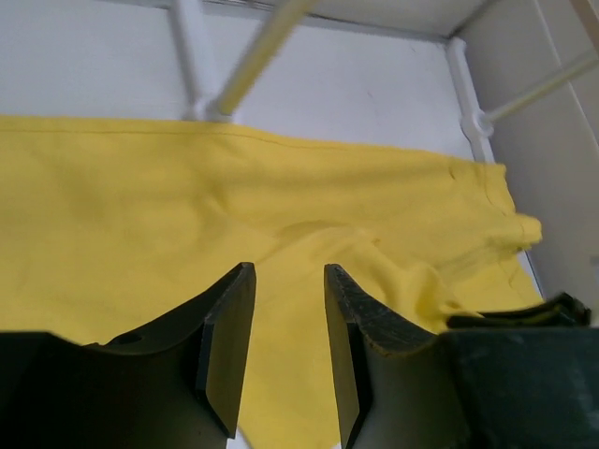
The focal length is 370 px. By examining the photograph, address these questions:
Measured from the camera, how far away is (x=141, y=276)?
13.39 inches

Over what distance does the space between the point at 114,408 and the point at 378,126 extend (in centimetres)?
58.3

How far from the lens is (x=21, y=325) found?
295 millimetres

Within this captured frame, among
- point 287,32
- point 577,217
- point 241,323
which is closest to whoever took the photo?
point 241,323

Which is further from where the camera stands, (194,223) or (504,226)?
(504,226)

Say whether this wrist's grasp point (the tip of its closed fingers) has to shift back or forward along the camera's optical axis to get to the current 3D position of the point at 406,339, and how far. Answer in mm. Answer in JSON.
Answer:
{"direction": "back", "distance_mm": 77}

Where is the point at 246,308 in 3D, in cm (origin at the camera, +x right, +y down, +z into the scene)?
(-2.0, 2.8, 13.1)

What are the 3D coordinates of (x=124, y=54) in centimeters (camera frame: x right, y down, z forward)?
(-19.9, -19.7, 40.7)

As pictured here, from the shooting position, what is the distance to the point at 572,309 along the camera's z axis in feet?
1.140

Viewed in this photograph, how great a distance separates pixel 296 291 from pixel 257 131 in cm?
19.3

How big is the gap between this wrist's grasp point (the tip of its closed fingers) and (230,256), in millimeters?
221

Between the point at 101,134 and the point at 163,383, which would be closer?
the point at 163,383

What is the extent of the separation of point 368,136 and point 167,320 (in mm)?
521

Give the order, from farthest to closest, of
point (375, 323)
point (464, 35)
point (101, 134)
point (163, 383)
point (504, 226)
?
1. point (464, 35)
2. point (504, 226)
3. point (101, 134)
4. point (375, 323)
5. point (163, 383)

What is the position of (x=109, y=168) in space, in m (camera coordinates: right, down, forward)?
(-0.190, -0.060, 0.359)

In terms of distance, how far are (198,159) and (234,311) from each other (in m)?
0.319

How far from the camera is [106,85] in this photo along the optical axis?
1.271 ft

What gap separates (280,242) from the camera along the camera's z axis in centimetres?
39.6

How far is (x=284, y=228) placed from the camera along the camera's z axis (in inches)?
16.84

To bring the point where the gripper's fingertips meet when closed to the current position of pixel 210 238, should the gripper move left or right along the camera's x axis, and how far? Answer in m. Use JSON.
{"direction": "left", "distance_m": 0.086}

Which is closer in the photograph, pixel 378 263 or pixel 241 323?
pixel 241 323

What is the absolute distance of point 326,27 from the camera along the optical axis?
1.923 feet

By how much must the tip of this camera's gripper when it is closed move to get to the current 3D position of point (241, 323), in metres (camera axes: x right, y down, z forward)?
(-0.014, 0.014, -0.030)

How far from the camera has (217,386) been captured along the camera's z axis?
0.288 feet

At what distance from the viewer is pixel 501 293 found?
615 millimetres

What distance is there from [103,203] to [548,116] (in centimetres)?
74.3

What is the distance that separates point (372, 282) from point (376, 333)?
340 millimetres
